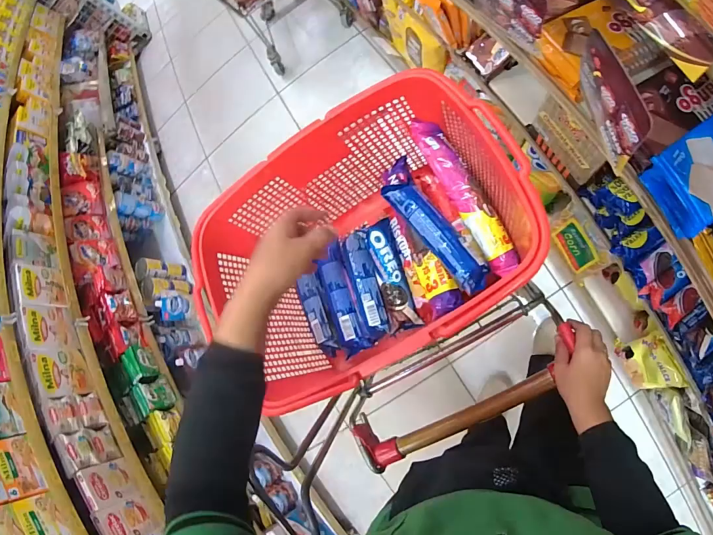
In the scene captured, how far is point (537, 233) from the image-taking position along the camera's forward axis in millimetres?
345

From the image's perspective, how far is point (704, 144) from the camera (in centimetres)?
27.2

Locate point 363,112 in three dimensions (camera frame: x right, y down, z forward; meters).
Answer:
(0.003, -0.188, 0.468)

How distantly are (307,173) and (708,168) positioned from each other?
18.68 inches

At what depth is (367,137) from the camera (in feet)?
1.676

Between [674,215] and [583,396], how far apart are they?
0.741 ft

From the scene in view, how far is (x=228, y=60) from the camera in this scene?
146.9 centimetres

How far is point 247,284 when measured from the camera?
33.1 cm

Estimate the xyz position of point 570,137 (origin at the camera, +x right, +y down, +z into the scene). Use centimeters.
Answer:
(33.3, -21.5, 55.6)

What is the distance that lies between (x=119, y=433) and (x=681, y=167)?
42.88 inches

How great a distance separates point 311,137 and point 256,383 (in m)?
0.296

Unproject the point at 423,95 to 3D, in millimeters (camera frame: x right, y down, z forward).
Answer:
(75, -212, 462)

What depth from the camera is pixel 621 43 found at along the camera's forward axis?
357 mm

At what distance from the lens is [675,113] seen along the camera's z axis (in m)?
0.323

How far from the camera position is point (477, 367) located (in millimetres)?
1044

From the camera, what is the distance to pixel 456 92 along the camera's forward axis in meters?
0.398
